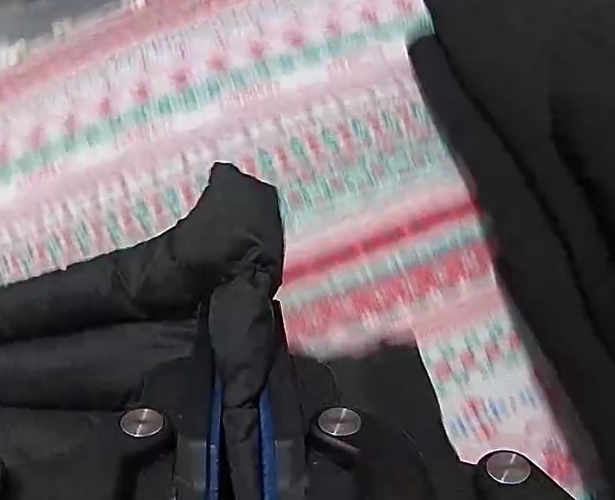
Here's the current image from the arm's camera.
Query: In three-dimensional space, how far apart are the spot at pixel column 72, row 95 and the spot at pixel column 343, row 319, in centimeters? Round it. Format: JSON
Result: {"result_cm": 29}
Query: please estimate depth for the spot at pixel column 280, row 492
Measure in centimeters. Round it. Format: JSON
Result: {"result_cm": 7}
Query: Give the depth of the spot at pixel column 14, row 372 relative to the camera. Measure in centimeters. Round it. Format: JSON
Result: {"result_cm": 16}
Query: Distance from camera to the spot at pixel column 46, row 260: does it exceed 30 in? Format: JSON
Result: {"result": false}
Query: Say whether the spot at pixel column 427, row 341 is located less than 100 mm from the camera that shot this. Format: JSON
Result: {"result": false}
